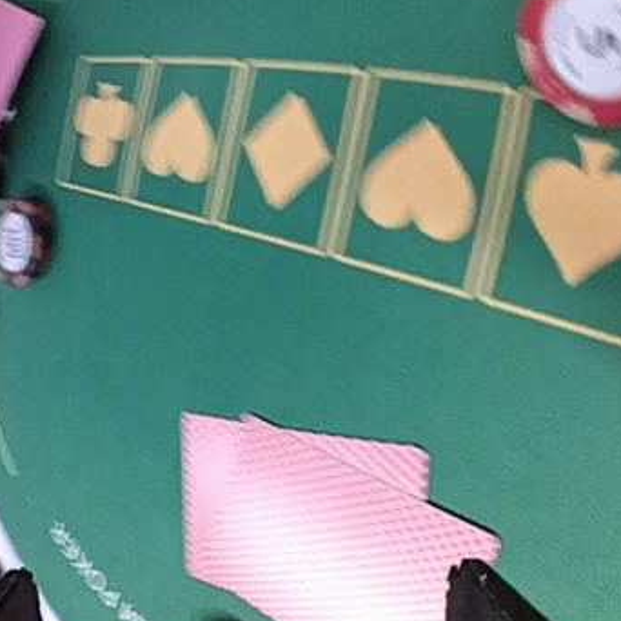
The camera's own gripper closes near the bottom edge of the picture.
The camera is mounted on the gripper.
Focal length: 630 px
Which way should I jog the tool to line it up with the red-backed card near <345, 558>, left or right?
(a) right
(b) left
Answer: a
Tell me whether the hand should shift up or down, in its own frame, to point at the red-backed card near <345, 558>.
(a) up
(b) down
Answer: b
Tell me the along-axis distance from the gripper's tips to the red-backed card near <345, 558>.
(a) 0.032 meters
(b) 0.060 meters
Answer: b
